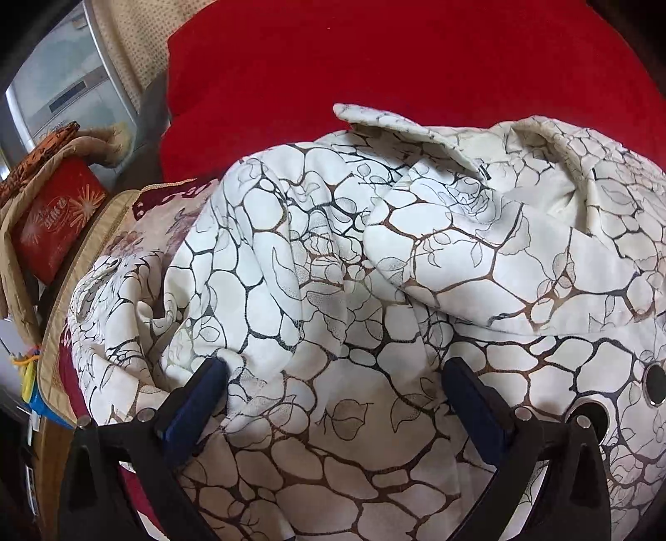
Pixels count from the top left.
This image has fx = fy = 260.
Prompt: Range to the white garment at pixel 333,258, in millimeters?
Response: 128 millimeters.

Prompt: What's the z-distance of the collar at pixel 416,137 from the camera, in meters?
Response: 0.135 meters.

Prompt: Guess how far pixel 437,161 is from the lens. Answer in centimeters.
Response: 14.8 centimeters.

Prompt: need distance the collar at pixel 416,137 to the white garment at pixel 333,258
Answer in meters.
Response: 0.095 meters.

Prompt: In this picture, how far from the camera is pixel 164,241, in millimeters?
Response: 284 millimeters.

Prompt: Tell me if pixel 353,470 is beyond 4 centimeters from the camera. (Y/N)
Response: Y.

